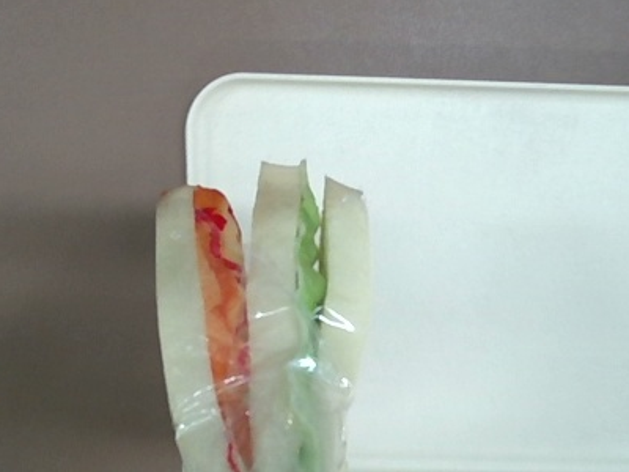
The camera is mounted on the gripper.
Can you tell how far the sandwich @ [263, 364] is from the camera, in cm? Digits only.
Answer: 13.5
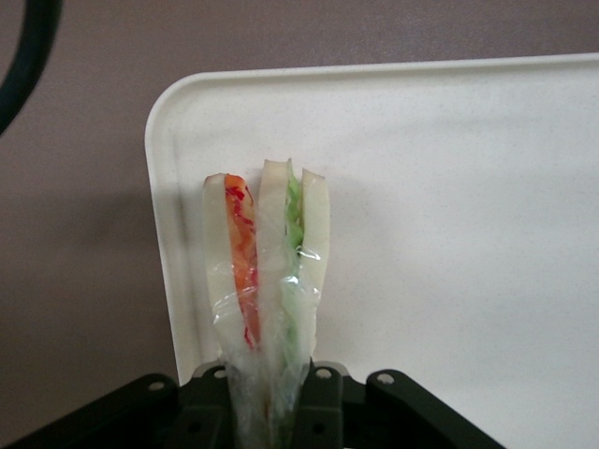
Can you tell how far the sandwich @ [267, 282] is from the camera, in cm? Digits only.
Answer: 13.7
